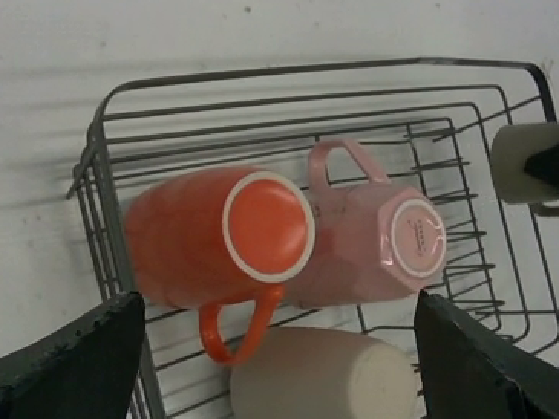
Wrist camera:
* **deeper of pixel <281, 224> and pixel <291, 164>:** Pixel <291, 164>
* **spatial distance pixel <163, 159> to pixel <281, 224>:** 144 millimetres
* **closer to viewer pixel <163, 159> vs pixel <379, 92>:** Pixel <163, 159>
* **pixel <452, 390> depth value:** 106 millimetres
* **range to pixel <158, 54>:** 431 millimetres
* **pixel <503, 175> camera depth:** 462 millimetres
